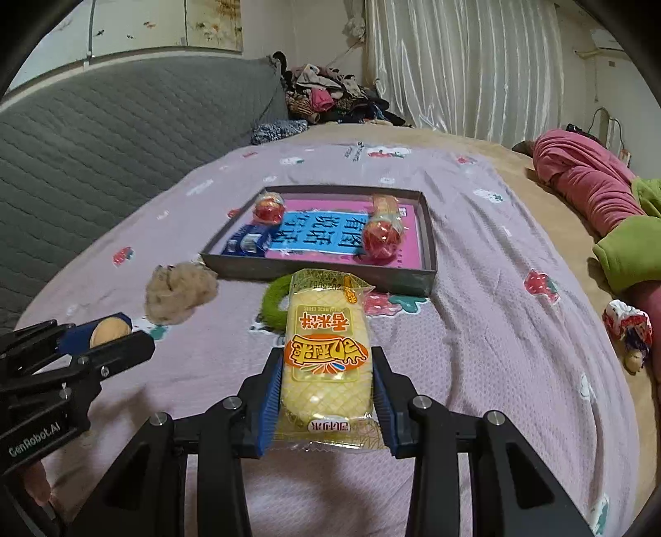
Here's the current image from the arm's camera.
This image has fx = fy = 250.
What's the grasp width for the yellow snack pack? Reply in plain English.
Around 3.7 cm, I'd say.

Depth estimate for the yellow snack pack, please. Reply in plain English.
Approximately 10.0 cm.

